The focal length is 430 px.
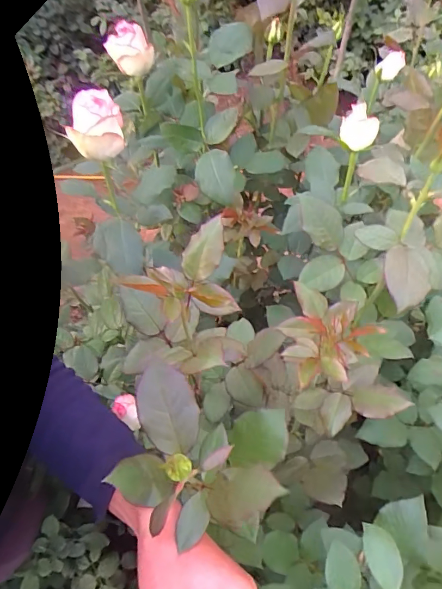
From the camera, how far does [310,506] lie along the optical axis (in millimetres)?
588

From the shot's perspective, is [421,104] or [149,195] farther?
[421,104]

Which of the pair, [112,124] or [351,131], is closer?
[112,124]

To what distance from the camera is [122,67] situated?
57.4 cm

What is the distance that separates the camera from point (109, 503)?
1.167ft

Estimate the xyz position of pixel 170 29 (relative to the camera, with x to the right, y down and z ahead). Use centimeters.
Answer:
(-7.7, -40.5, 64.9)

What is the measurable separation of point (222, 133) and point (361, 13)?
5.192ft

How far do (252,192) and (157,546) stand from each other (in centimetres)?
60.2

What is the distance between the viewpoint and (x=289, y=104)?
70.3cm

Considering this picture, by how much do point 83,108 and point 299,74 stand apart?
0.385m

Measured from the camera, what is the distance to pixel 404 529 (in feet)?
1.289

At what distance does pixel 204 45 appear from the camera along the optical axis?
1.782 feet

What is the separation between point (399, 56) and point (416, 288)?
0.571 meters

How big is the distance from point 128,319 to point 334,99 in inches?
17.49

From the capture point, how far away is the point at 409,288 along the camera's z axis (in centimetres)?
33.0

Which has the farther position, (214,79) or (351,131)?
(214,79)

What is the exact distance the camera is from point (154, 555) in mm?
293

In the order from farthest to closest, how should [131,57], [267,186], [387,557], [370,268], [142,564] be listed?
[267,186] → [131,57] → [370,268] → [387,557] → [142,564]

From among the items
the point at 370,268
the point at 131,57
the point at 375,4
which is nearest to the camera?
the point at 370,268

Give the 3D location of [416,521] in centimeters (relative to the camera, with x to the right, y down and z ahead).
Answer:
(18.0, 20.9, 39.2)

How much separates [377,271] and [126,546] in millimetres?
773

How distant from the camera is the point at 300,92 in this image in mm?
650

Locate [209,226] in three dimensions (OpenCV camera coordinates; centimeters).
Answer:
(-0.8, -5.1, 31.7)
